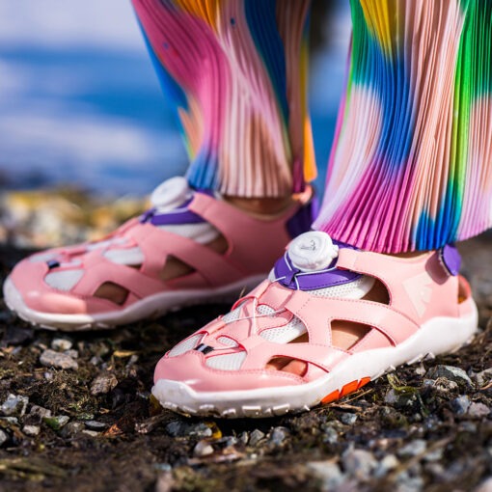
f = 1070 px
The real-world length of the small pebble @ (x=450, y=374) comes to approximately 3.3 cm.
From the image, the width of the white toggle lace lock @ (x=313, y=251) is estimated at 3.7 cm.
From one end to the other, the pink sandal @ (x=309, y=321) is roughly 24.2 cm.
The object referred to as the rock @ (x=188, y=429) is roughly 3.3 cm long.
